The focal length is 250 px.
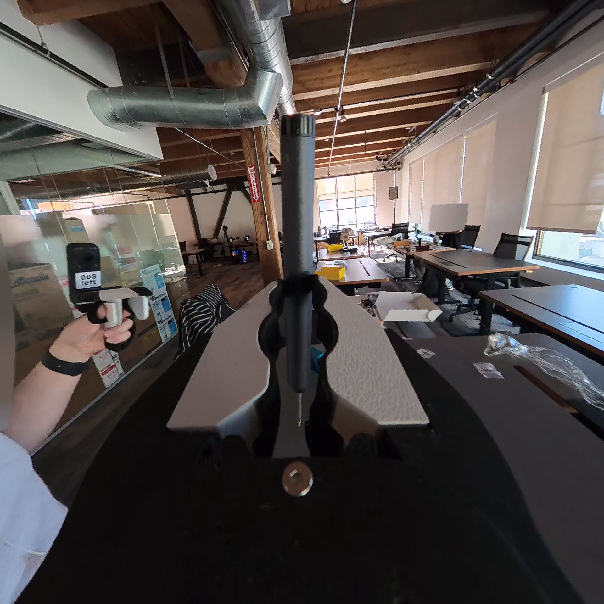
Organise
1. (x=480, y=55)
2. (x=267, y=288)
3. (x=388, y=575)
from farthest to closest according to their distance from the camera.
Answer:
1. (x=480, y=55)
2. (x=267, y=288)
3. (x=388, y=575)

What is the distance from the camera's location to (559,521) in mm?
309

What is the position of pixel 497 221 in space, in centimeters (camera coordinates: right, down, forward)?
(368.8, -151.4, 477.2)

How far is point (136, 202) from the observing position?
10.259 ft

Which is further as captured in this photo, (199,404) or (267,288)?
(267,288)

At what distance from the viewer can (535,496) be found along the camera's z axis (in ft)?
1.11

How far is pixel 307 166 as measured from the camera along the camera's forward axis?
118 mm

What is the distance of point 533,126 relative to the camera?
3.85m

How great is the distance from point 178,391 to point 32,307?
279.9 centimetres

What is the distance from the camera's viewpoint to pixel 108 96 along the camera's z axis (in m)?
2.49

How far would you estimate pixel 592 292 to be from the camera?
191.7 cm

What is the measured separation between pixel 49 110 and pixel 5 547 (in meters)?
3.19

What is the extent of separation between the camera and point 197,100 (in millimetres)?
2461

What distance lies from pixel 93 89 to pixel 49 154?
2.996 feet

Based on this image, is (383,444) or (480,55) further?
(480,55)

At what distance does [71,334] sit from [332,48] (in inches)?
145.95

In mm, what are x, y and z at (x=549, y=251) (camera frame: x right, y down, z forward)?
(3976, -812, 4077)

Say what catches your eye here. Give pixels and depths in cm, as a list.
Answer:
- slim dark screwdriver [297, 248]: 13.2 cm
